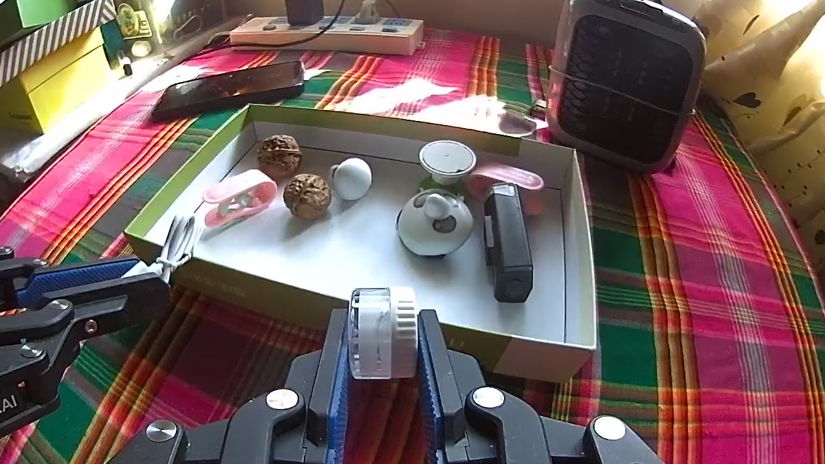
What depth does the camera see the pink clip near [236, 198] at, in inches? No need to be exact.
9 inches, roughly.
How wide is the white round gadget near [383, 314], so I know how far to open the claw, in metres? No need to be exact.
I'd put it at 0.02 metres.
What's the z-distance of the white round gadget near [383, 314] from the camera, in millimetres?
Roughly 105 millimetres from the viewpoint.
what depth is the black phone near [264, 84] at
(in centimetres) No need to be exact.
Looks like 37 centimetres.
